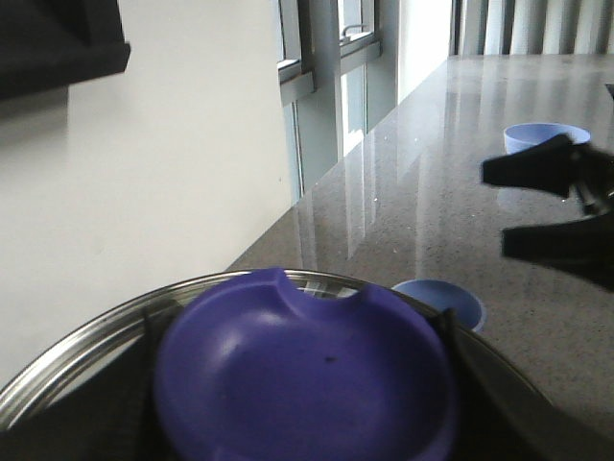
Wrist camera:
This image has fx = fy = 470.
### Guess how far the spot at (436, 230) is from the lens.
That's 0.735 metres.

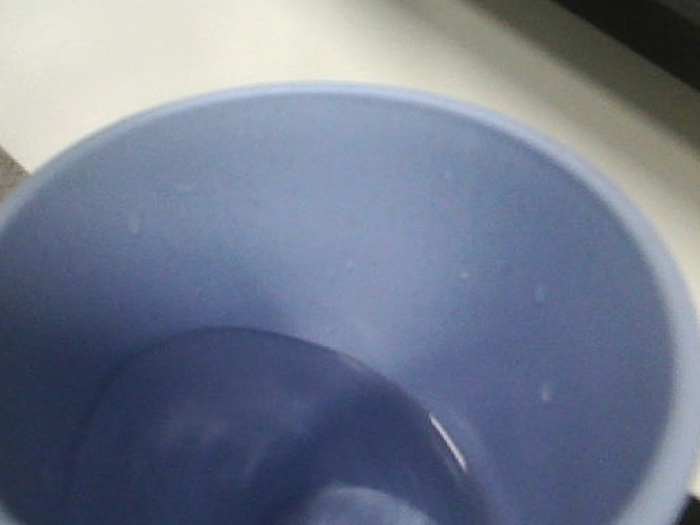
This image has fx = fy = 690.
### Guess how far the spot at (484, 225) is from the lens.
That's 0.118 metres.

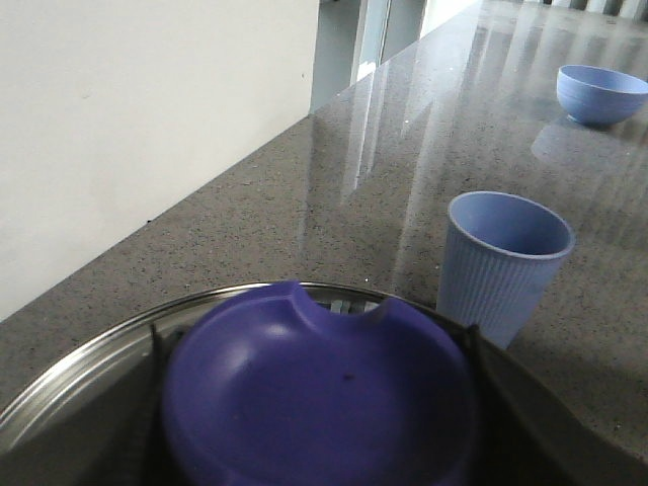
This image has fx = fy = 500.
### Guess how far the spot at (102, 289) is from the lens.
That's 0.387 metres.

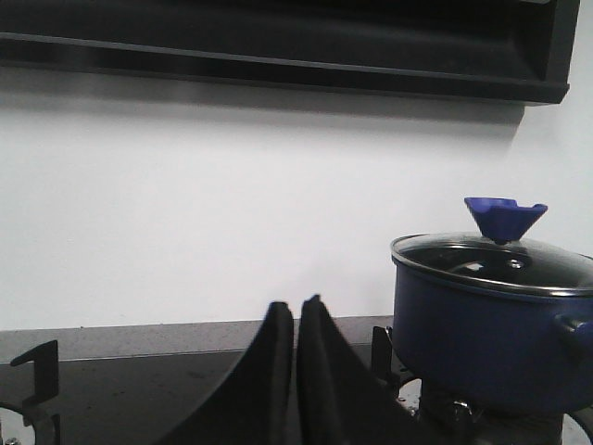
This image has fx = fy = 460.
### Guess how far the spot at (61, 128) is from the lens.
That's 0.530 metres.

